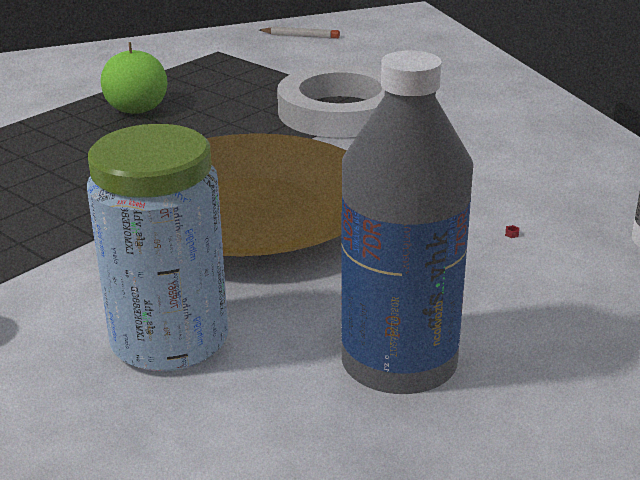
From the camera, the pen seen at x=302, y=32 is more distant than the spot at pixel x=111, y=199 by 56.9cm.
Looking through the camera, the jar seen at x=158, y=245 is about 52.2cm away.
Between the bottle seen at x=404, y=235 and the spot at pixel x=337, y=44, the nearer to the camera turns out to be the bottle seen at x=404, y=235.
The spot at pixel x=226, y=462 sits 50.6cm from the camera.
In this photo, of the spot at pixel x=369, y=246 and the spot at pixel x=285, y=102, the one closer to the camera is the spot at pixel x=369, y=246.
Going straight from the jar seen at x=158, y=245 to the bottle seen at x=404, y=235 covers 13.2cm.
From the viewpoint of this photo, the spot at pixel x=416, y=263 is 50.8cm away.
